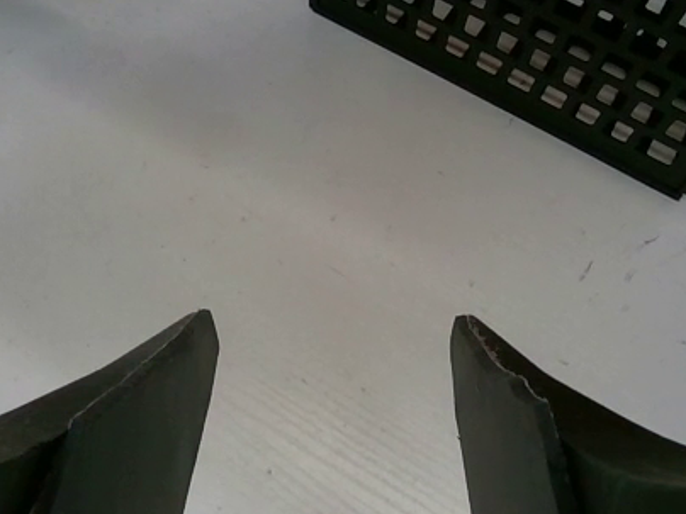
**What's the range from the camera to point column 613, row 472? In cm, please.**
Approx. 6.4 cm

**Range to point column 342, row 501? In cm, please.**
Approx. 30.2 cm

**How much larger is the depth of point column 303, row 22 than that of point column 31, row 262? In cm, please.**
Approx. 7.7 cm

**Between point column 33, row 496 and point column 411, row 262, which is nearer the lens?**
Point column 33, row 496

